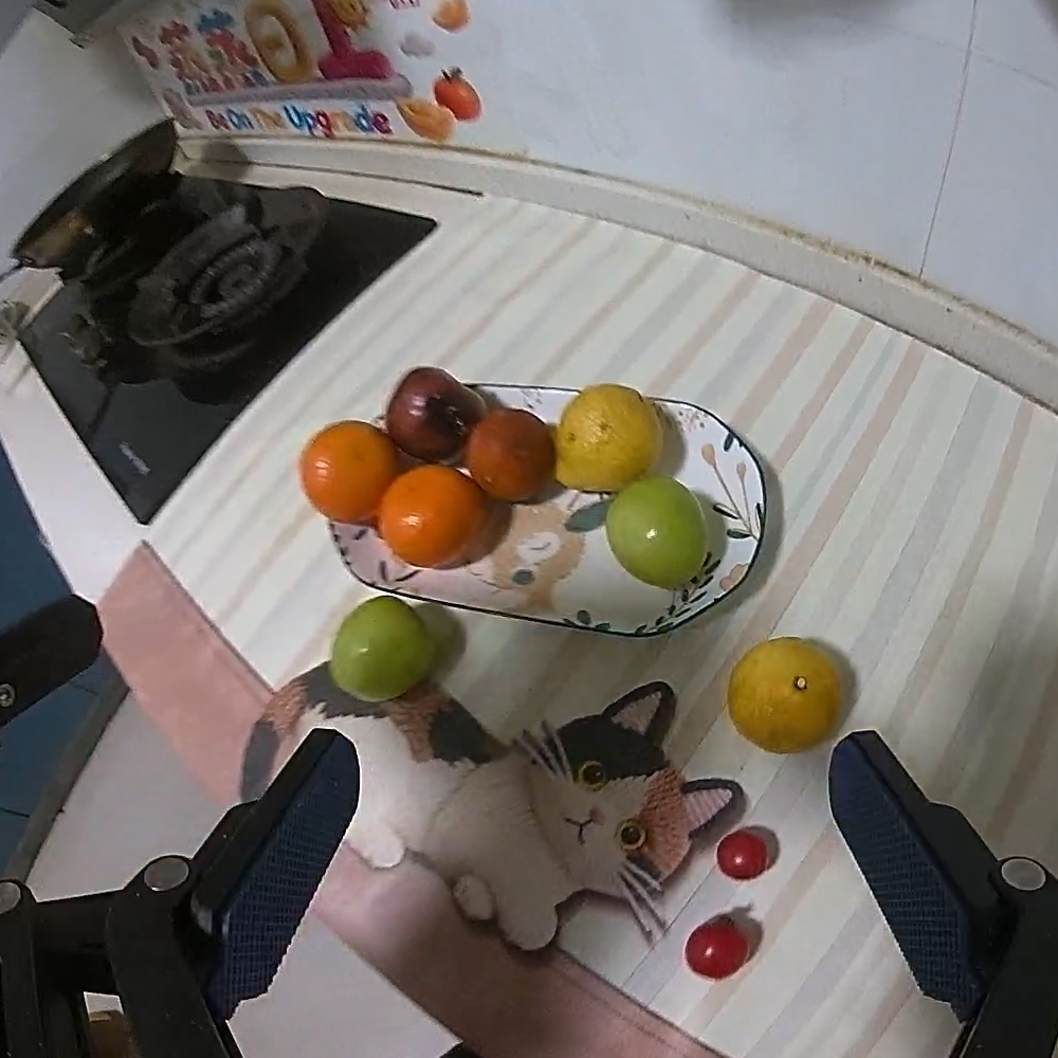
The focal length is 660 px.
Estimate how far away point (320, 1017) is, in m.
0.941
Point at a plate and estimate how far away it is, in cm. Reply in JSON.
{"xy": [551, 568], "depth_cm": 38.9}
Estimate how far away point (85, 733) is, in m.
1.202
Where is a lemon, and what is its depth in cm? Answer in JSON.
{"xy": [786, 688], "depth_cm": 29.2}
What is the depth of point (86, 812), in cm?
117.4
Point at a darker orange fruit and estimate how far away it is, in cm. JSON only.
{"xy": [351, 463], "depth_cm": 37.3}
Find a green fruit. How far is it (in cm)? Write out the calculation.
Pixel: (657, 525)
Edges: (619, 492), (698, 570)
Span in the image = sqrt((698 - 619)**2 + (570 - 492)**2) = 111 px
Physical span ~ 5.9 cm
Depth = focal length * physical span / span in the image = 660 * 5.9 / 111 = 35.1 cm
